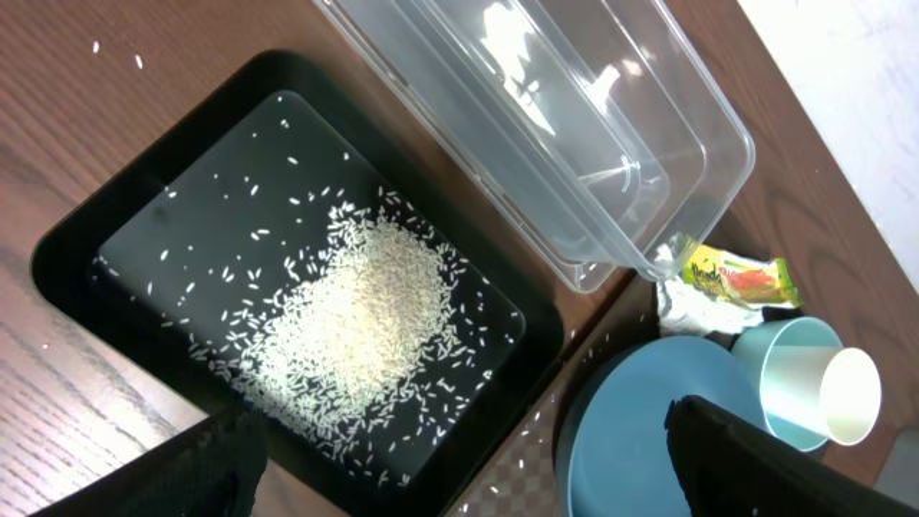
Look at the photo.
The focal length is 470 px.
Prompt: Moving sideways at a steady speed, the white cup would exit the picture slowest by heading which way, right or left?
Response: left

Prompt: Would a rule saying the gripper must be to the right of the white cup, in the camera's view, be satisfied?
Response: no

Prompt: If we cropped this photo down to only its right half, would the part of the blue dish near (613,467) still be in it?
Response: yes

